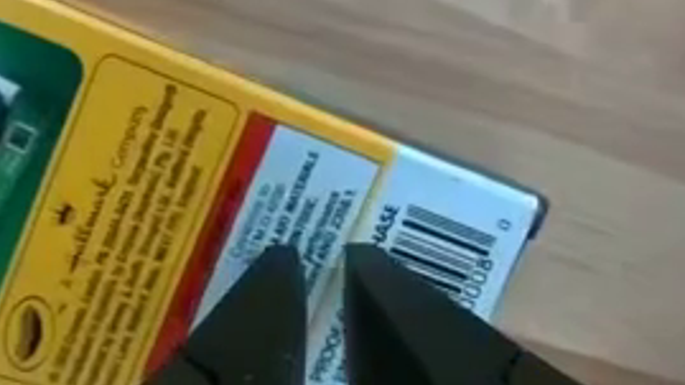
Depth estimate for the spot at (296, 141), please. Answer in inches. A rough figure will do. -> The camera is 4in from the spot at (296, 141).
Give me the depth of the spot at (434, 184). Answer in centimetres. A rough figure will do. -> Approximately 12cm.
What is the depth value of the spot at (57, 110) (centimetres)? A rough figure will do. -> That's 10cm.
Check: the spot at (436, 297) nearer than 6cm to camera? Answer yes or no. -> no
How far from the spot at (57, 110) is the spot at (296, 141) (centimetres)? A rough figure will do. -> Straight line: 3cm.
